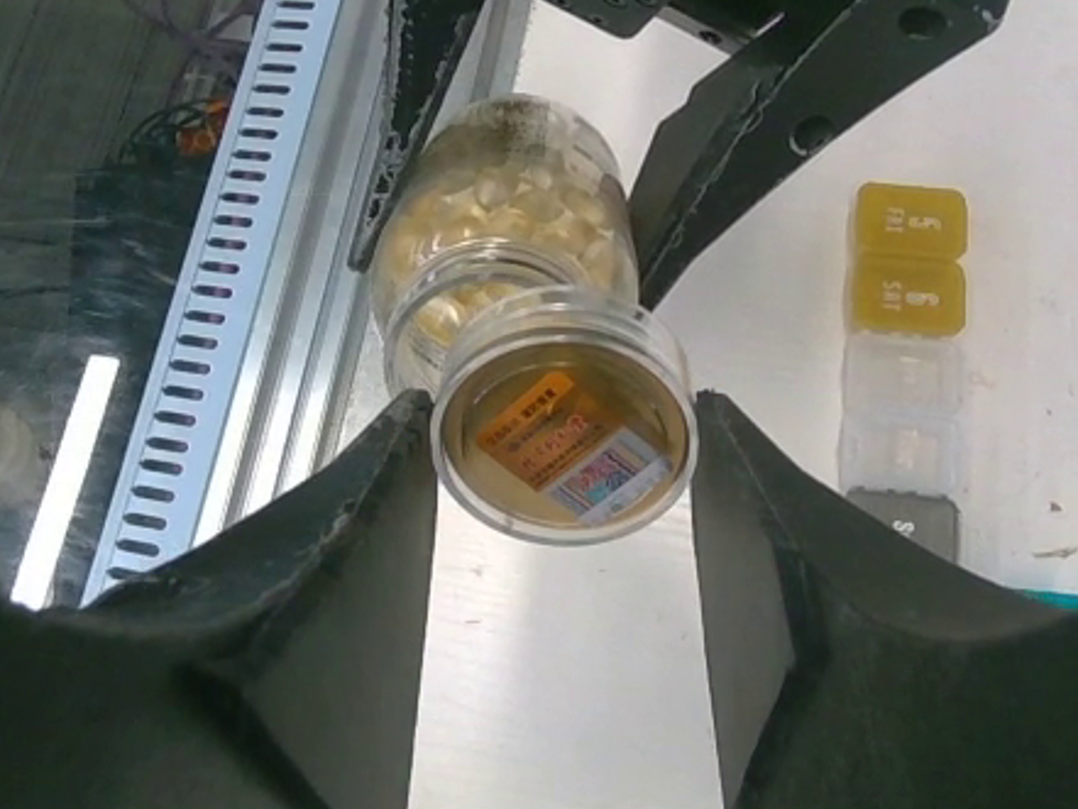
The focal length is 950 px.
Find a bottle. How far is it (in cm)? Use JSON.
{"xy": [507, 272], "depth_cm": 17.3}
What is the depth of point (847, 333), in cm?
36.6
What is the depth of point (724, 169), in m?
0.19
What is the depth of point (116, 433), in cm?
38.7
